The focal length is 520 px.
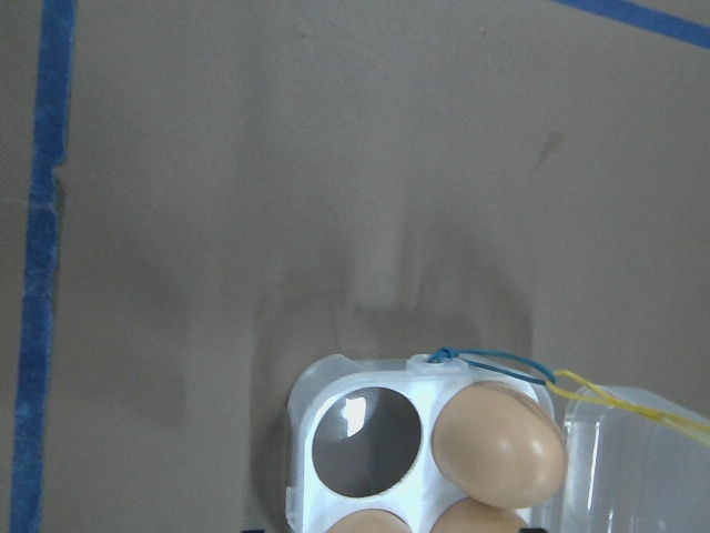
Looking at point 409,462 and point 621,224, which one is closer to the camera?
point 409,462

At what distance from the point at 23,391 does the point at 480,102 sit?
0.205 m

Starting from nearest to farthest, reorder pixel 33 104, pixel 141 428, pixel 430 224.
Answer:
pixel 33 104, pixel 141 428, pixel 430 224

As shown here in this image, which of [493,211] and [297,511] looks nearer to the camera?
[297,511]

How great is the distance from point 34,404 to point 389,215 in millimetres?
147

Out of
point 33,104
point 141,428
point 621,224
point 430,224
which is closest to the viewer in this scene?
point 33,104

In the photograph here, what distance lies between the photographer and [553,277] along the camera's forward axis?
9.34 inches

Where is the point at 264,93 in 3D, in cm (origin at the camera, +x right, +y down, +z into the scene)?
(-3.4, -6.5, 19.0)

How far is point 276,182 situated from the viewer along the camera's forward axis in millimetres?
195

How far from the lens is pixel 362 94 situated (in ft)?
0.661

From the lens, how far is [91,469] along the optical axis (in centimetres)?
18.6

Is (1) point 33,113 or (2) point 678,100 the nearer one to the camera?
(1) point 33,113

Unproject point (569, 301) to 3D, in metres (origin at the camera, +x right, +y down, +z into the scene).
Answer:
(0.100, 0.015, 0.242)

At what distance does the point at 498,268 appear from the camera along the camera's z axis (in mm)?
228

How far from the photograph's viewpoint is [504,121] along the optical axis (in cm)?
22.1

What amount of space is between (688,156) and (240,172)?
21.7 centimetres

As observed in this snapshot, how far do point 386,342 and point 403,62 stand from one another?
11.3 cm

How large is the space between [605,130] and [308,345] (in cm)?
16.6

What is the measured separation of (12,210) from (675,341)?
29.8 centimetres

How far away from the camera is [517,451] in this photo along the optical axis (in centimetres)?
17.3

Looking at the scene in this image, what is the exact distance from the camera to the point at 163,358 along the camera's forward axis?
190 mm

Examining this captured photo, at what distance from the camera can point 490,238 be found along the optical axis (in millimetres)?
225

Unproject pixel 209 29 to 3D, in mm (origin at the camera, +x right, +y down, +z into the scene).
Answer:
(-52, -85, 182)
